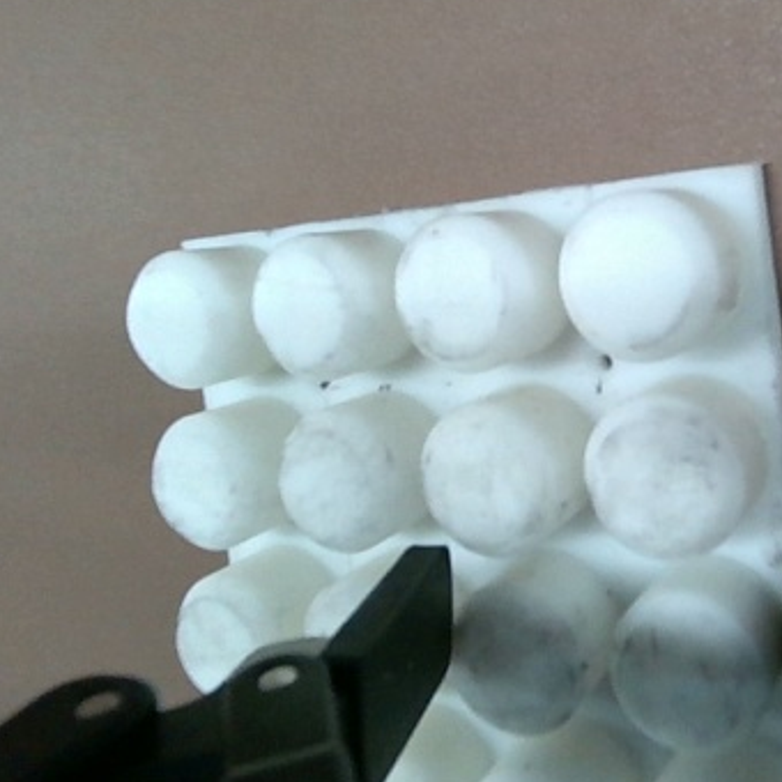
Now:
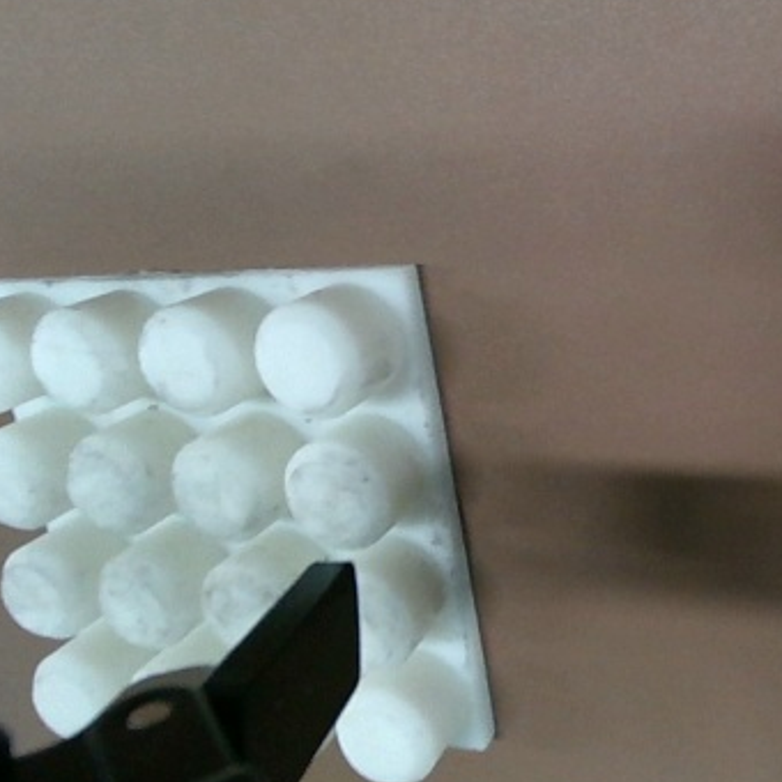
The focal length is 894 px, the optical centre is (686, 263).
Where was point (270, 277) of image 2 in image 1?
[560, 194]
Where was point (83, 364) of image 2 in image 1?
[322, 304]
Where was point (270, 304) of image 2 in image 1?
[564, 224]
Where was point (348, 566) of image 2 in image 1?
on the gripper
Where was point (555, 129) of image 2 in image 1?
out of view
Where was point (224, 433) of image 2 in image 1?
[498, 398]
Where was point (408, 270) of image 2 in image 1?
[752, 170]
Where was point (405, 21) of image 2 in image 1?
out of view
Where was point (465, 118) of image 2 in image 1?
out of view
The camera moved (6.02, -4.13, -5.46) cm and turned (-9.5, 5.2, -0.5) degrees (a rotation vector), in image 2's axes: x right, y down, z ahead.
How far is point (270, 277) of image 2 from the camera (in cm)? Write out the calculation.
Same point in image 1: (560, 194)
Lens distortion: small
Without the rotation = (560, 194) rotated by (9.5, -5.2, 0.5) degrees = (472, 37)
Shift in y = 37 - 277 = -240 px
Pixels from centre = 37 - 263 = -226 px
Depth = (focal length * move down - pixels from centre * move ahead) / shift = (894 * (-4.13) - (-226) * (-5.46)) / (-240) = (-3692.22 - 1233.96) / (-240) = -4926.18 / (-240) = 20.5 cm
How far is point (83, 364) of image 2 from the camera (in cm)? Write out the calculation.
Same point in image 1: (322, 304)
Lens distortion: small
Without the rotation = (322, 304) rotated by (9.5, -5.2, 0.5) degrees = (221, 150)
Shift in y = 150 - 364 = -214 px
Pixels from centre = 150 - 263 = -113 px
Depth = (focal length * move down - pixels from centre * move ahead) / shift = (894 * (-4.13) - (-113) * (-5.46)) / (-214) = (-3692.22 - 616.98) / (-214) = -4309.2 / (-214) = 20.1 cm
